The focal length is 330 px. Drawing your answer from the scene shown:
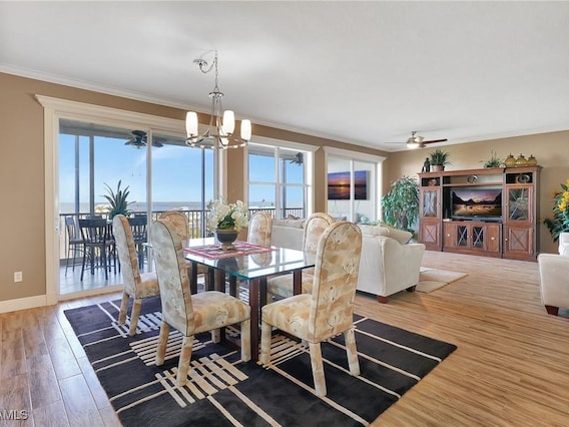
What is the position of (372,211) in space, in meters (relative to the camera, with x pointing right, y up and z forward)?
(2.34, 0.04, 8.71)

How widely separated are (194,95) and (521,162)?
6.29m

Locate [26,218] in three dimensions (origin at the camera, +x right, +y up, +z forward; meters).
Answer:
(-2.84, -0.05, 3.53)

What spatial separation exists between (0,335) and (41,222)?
1305mm

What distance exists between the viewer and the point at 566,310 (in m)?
3.61

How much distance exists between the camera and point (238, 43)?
2873mm

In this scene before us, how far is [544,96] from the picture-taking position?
4.44m

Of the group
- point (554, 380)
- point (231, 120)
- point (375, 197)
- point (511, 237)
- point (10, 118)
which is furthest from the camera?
point (375, 197)

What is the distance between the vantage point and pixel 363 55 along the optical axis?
10.3 feet

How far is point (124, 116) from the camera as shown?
418 cm

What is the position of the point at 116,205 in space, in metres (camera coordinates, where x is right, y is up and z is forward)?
(-2.29, 0.10, 4.41)

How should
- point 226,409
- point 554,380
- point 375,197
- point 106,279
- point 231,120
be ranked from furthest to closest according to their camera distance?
1. point 375,197
2. point 106,279
3. point 231,120
4. point 554,380
5. point 226,409

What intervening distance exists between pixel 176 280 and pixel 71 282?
3.26m

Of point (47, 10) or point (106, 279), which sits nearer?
point (47, 10)

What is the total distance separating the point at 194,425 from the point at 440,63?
3727mm

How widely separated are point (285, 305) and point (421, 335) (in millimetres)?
1438

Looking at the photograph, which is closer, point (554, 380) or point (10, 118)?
point (554, 380)

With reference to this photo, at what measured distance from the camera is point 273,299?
12.3 feet

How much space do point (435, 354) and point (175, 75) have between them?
12.2 ft

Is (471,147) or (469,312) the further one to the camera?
(471,147)

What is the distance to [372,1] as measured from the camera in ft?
7.48

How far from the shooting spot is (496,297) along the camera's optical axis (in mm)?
4033

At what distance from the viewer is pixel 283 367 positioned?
2315 mm
